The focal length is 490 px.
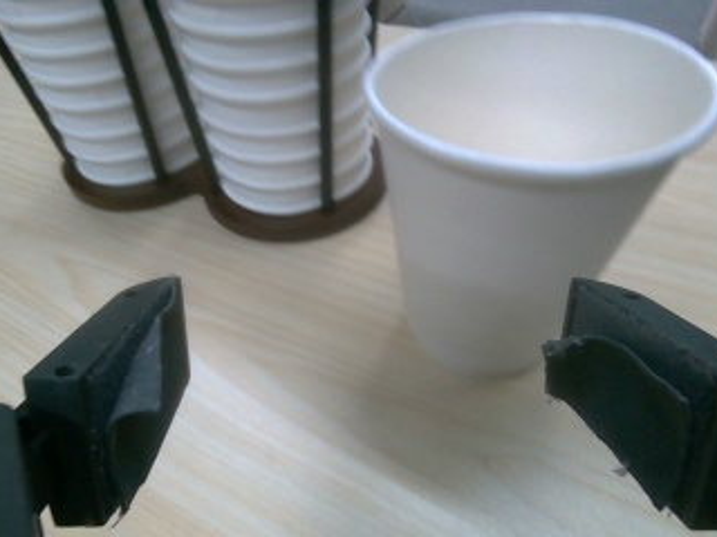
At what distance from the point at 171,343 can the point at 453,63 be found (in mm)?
136

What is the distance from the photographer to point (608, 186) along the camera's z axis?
12.1 centimetres

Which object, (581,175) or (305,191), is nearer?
(581,175)

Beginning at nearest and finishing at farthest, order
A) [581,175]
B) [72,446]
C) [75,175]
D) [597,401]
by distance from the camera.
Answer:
[72,446] < [597,401] < [581,175] < [75,175]

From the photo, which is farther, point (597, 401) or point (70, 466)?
point (597, 401)

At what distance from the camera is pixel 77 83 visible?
0.22 m

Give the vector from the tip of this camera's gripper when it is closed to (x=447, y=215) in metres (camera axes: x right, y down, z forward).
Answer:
(0.023, -0.021, 0.022)

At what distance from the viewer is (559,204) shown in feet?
0.40

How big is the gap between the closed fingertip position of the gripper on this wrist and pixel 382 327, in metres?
0.10

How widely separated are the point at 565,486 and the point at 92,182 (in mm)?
277

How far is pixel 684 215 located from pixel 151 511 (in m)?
0.28

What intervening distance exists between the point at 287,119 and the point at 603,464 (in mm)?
180

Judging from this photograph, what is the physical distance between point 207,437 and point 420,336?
0.296 ft

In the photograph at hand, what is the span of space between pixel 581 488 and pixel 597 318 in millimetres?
101

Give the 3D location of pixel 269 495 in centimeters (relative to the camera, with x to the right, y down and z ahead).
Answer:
(-3.0, 7.7, 16.3)

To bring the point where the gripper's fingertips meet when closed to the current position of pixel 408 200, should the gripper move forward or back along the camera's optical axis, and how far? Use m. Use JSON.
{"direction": "forward", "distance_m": 0.029}

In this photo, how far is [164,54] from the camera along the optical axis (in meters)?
0.21

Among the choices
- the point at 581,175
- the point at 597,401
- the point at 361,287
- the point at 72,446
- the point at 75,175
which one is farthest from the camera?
the point at 75,175

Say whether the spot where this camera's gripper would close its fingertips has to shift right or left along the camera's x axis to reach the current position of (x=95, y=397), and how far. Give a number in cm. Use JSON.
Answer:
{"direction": "left", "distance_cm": 3.5}

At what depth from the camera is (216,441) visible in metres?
0.18

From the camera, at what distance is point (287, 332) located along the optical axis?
20.8cm

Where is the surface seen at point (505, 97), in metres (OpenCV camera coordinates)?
(0.052, -0.061, 0.177)

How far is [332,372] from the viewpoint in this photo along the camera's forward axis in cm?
19.4

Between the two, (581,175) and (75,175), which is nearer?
(581,175)

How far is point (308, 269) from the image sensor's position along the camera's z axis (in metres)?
0.23

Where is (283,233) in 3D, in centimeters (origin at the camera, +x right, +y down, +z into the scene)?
(-3.8, -1.8, 24.6)

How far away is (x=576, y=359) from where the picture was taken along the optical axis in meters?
0.09
